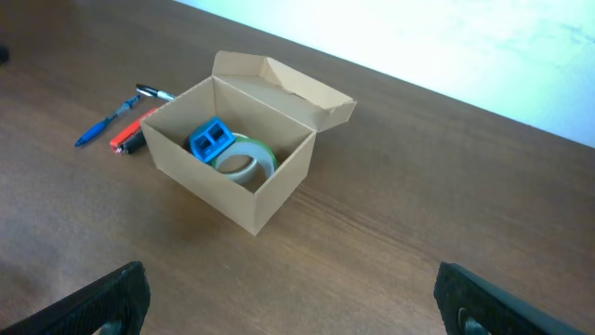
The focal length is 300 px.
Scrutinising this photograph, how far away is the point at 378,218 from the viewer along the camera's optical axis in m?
0.454

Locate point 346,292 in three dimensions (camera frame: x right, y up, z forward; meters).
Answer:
(0.065, -0.160, 0.380)

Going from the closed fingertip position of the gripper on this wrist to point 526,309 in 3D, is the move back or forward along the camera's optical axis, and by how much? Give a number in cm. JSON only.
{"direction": "back", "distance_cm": 3.0}

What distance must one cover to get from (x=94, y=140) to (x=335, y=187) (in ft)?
1.308

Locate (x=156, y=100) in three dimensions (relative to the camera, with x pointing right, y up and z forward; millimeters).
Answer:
(-260, 125, 565)

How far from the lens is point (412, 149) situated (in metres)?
0.555

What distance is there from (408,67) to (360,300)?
518mm

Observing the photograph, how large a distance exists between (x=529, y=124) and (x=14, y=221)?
0.921 m

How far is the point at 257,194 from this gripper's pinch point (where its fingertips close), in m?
0.247

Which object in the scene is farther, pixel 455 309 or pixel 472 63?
pixel 472 63

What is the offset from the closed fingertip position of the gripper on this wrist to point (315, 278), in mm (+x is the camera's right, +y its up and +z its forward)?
(27, -109, 292)

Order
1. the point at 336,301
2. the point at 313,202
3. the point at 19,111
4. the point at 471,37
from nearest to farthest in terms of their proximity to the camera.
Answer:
the point at 336,301
the point at 313,202
the point at 19,111
the point at 471,37

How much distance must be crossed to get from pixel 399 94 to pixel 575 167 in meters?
0.358

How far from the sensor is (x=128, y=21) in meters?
0.730

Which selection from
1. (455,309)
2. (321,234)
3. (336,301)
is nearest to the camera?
(455,309)

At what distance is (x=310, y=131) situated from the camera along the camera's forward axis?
0.419 metres

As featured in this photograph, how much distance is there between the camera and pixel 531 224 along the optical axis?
18.82 inches

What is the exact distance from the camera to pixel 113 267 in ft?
1.210

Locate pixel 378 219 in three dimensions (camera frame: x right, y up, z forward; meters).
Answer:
(0.127, -0.079, 0.454)

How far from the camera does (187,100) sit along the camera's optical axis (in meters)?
0.440

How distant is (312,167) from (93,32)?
0.608 metres

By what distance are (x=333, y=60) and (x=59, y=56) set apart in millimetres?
587

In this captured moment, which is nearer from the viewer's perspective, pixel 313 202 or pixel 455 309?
pixel 455 309

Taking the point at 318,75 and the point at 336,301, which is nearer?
the point at 336,301

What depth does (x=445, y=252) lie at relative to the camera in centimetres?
43.0

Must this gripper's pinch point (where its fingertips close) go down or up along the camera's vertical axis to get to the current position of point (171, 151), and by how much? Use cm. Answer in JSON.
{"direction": "up", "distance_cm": 5.5}

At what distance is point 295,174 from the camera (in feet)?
1.404
